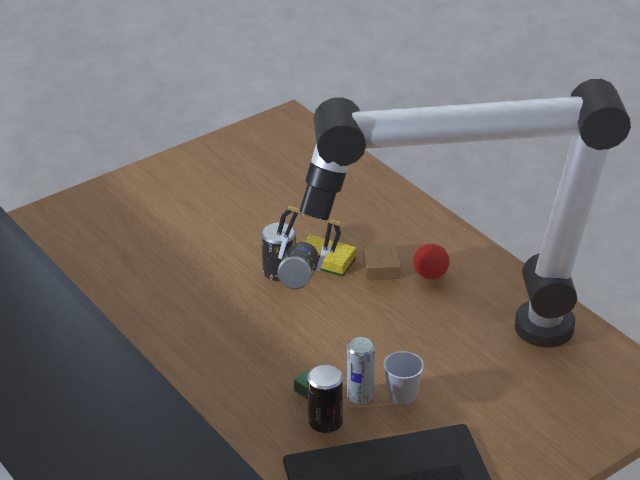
Distance between the can at (325, 399) and the point at (400, 391) please 17 centimetres
Could you estimate how far the cup at (403, 376) is from the camera? 269 centimetres
Out of the point at (134, 82) and the can at (325, 399), which is closer in? the can at (325, 399)
Along the viewing direction, how far away is the point at (61, 411)? 281 centimetres
Estimate how far from the lens the point at (272, 263) is. 293 centimetres
How far is the point at (400, 391) from me, looking through this camera? 263 centimetres
